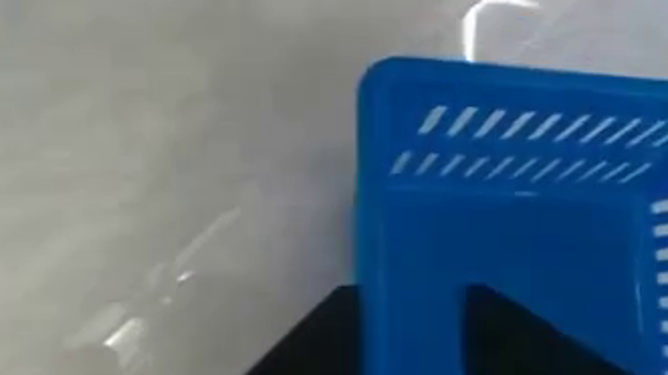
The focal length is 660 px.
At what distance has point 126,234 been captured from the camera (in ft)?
0.529

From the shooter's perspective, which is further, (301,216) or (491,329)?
(301,216)

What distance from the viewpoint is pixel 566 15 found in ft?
0.639

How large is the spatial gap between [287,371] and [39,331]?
102 mm

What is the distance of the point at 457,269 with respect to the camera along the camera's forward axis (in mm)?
160

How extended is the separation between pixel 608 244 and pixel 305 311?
7.9 centimetres

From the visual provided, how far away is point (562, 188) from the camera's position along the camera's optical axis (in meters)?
0.161

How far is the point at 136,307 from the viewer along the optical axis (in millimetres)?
158

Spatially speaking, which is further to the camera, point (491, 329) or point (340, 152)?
point (340, 152)

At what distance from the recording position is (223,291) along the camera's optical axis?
6.38 inches

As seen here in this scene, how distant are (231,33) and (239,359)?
8.4cm

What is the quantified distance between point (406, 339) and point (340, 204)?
0.039 metres

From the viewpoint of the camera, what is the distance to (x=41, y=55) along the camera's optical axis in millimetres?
168

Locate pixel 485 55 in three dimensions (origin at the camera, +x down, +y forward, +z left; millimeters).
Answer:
(-37, 188, -43)

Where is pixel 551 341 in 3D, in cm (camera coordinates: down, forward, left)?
(2.0, 8.3, -2.8)

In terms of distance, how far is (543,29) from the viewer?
0.193m

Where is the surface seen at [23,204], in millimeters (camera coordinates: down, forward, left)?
(4, 159, 73)

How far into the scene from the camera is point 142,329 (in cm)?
15.7

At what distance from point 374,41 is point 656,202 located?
85mm

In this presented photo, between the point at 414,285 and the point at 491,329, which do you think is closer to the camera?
the point at 491,329

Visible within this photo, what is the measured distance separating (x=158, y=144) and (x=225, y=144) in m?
0.016
